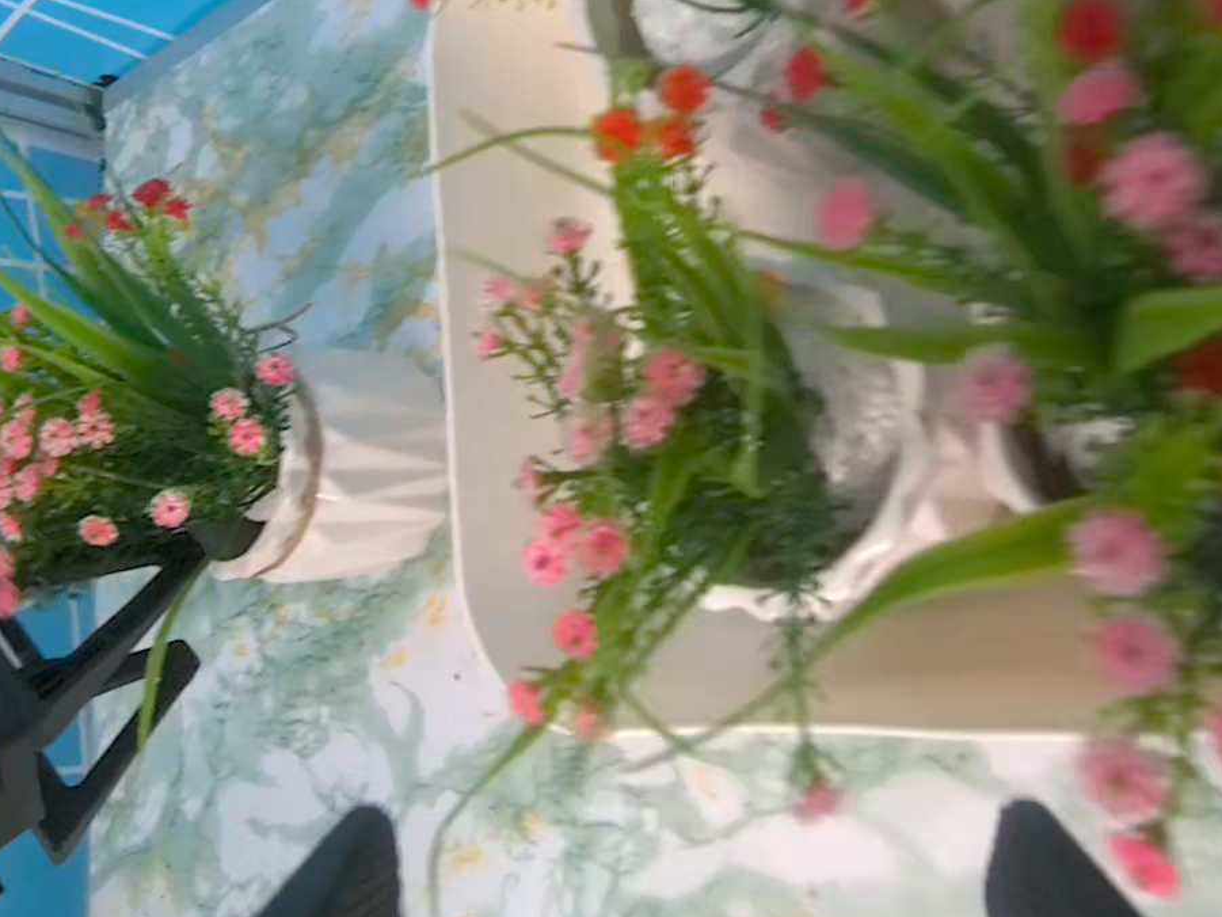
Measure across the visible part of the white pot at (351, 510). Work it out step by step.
Physical size: about 9.4 cm
Edge pixels: (313, 579), (404, 359)
Size in pixels = sqrt((404 - 313)^2 + (579 - 359)^2) = 238 px
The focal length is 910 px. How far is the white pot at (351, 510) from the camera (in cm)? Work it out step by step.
Depth = focal length * physical size / size in pixels = 910 * 9.4 / 238 = 35.9 cm
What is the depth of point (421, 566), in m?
0.394
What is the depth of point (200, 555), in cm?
34.7
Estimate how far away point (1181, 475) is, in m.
0.113
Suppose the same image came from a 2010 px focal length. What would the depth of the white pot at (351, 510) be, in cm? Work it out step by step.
Depth = focal length * physical size / size in pixels = 2010 * 9.4 / 238 = 79.4 cm
